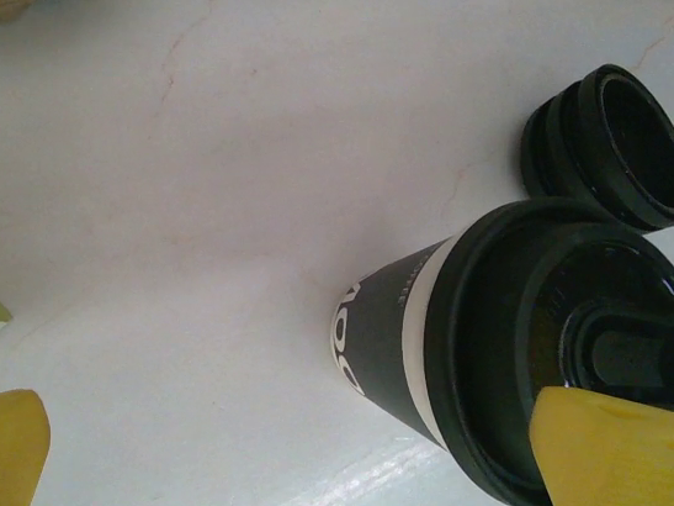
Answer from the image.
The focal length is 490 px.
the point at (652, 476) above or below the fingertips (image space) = below
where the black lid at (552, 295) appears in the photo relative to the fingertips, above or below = above
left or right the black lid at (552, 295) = right
